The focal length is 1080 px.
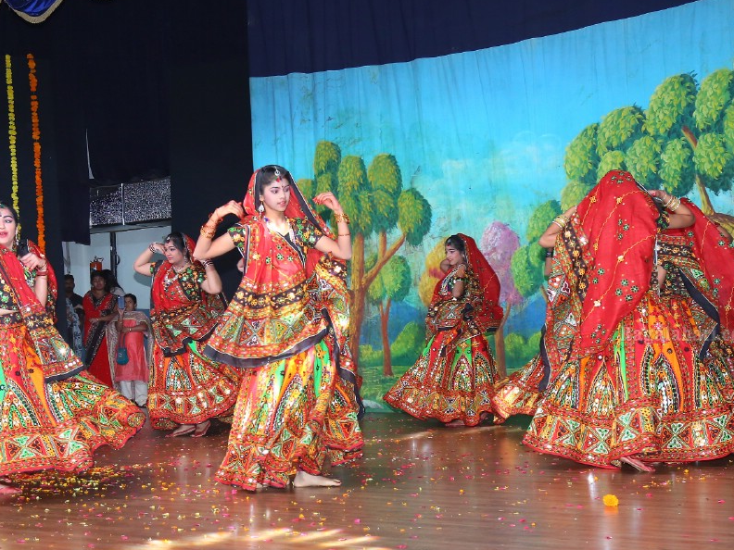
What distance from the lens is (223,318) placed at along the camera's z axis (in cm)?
483

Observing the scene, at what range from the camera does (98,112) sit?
9.64 m

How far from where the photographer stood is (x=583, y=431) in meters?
5.07

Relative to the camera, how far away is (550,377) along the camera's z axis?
5567 mm

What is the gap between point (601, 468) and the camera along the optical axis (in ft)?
16.5

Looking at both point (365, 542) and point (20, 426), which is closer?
point (365, 542)

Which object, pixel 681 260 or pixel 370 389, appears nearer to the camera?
pixel 681 260

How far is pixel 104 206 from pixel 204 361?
12.5 ft

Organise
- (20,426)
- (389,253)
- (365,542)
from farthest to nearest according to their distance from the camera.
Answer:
1. (389,253)
2. (20,426)
3. (365,542)

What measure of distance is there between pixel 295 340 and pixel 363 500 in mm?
733

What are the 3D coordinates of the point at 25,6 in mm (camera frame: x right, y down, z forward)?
(-2485, -1954, 7818)

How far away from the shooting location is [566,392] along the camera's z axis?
17.0 feet

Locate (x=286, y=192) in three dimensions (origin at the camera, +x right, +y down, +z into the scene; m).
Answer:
(-0.35, -0.37, 4.79)

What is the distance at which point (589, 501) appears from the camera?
4265mm

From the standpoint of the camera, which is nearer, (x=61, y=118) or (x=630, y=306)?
(x=630, y=306)

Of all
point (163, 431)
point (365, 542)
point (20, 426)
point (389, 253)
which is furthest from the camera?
point (389, 253)

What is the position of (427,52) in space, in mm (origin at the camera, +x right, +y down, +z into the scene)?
(466, -1723, 8487)

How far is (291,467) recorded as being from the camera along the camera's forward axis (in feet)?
15.5

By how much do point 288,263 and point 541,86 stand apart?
3.91 m

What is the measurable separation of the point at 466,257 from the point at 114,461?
277 cm

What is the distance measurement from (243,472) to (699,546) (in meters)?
2.00

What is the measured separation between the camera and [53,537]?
3.85 m

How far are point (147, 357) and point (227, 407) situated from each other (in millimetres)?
2446
